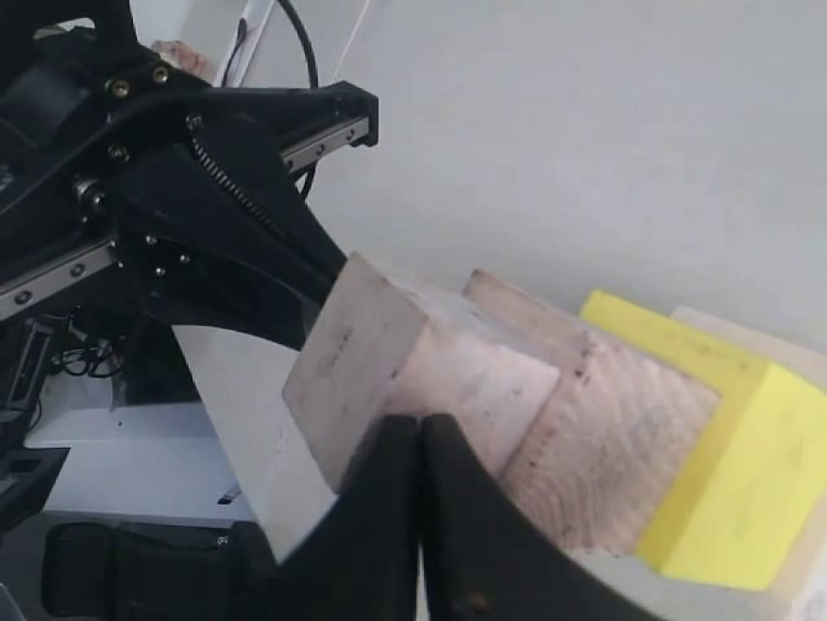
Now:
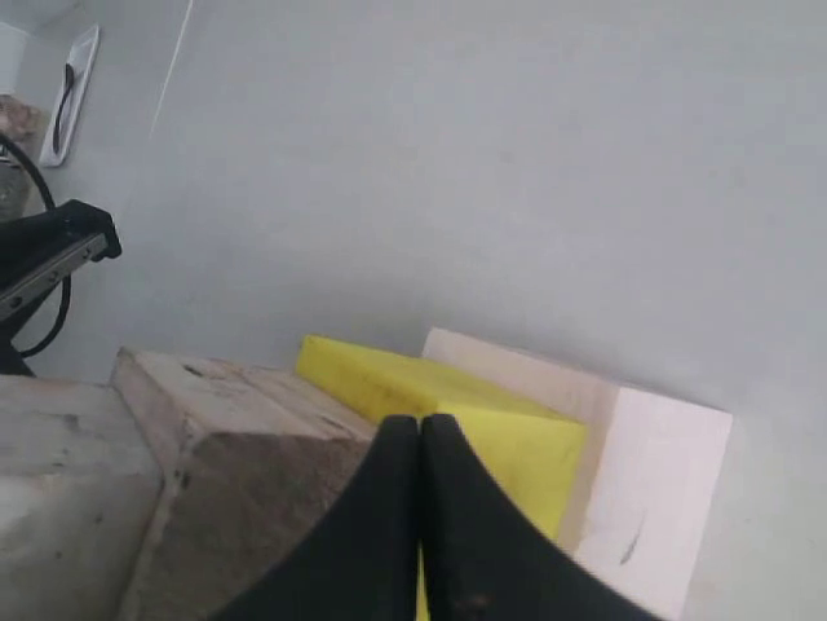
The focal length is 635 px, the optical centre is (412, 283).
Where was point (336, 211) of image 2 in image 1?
[523, 188]
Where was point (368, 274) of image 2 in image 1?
[553, 253]
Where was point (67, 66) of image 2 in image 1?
[242, 20]
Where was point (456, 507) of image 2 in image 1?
on the gripper
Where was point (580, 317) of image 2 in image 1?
[799, 324]
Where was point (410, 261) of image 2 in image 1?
[602, 246]
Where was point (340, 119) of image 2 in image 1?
[538, 101]
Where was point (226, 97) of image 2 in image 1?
[411, 67]
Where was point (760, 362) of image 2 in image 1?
out of view
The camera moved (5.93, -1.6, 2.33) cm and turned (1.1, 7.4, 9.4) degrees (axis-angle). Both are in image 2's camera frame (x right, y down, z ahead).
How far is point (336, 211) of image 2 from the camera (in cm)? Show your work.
Same point in image 1: (523, 188)
Lens distortion: small
Without the rotation = (523, 188) rotated by (-1.1, -7.4, -9.4) degrees = (424, 192)
Parallax in x = 424 - 336 = 88 px
Pixels from centre = 424 - 412 = 12 px
Depth = (focal length × move right - pixels from centre × move ahead) / parallax = (635 × 5.93 - 12 × 2.33) / 88 = (3765.55 - 27.96) / 88 = 3737.59 / 88 = 42.5 cm
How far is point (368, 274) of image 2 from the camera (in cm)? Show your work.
Same point in image 1: (553, 253)
Lens distortion: small
Without the rotation = (553, 253) rotated by (-1.1, -7.4, -9.4) degrees = (464, 250)
Parallax in x = 464 - 368 = 96 px
Pixels from centre = 464 - 412 = 52 px
Depth = (focal length × move right - pixels from centre × move ahead) / parallax = (635 × 5.93 - 52 × 2.33) / 96 = (3765.55 - 121.16) / 96 = 3644.39 / 96 = 38.0 cm
